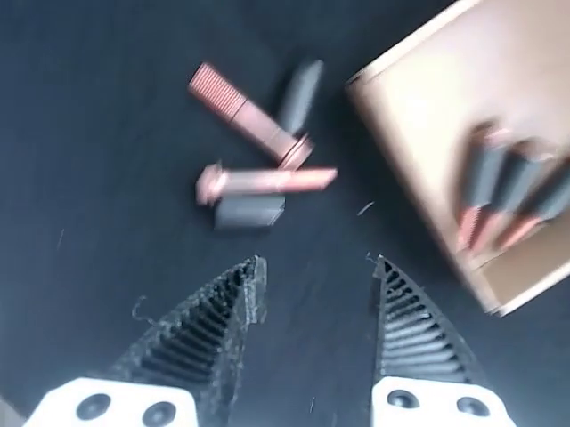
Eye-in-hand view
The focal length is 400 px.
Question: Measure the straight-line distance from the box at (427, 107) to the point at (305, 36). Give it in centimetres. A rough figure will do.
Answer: approximately 8 centimetres

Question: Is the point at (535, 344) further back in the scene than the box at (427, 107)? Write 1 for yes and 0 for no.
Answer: 1

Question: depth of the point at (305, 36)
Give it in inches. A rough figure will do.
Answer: approximately 10 inches

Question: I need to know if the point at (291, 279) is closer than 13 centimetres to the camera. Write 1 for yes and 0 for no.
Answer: 0

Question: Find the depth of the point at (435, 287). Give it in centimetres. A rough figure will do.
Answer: approximately 28 centimetres

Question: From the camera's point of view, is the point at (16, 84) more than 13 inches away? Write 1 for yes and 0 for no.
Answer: 0

